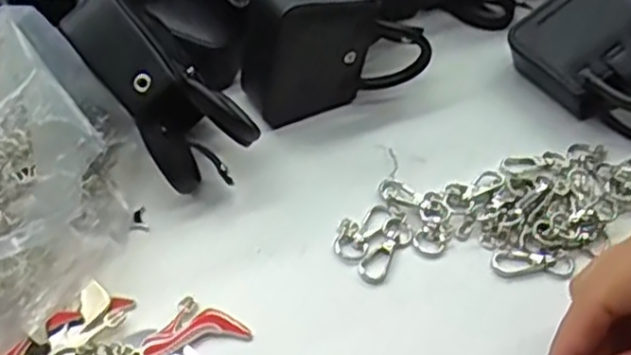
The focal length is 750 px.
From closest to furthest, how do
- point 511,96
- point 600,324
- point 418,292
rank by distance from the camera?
point 600,324 < point 418,292 < point 511,96

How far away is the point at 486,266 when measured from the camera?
368mm

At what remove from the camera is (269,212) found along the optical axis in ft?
1.23

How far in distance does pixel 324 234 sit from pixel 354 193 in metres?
0.03

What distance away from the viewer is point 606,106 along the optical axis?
0.43m

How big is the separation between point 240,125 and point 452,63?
0.16 m

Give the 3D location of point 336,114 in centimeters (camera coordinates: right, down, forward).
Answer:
(1.2, -3.6, 42.7)

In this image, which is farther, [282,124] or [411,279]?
[282,124]

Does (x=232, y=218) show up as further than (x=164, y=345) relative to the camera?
Yes

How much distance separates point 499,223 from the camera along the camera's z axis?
0.37m

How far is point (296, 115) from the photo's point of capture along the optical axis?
1.376 ft

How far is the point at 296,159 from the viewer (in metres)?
0.40

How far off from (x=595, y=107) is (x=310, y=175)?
169 millimetres

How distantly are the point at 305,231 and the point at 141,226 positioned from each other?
8.0cm

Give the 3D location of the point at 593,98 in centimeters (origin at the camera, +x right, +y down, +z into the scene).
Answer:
(15.6, -4.4, 42.4)

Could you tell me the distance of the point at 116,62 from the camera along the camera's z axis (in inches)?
13.40

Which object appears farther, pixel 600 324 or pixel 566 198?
pixel 566 198

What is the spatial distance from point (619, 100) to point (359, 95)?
0.468ft

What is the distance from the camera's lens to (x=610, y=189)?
1.314 ft

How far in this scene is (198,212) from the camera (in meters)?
0.37

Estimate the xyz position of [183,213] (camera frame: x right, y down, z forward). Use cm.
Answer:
(-6.5, 1.8, 37.0)

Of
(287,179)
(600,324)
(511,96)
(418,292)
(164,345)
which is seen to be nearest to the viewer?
(600,324)

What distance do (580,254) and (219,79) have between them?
0.727ft
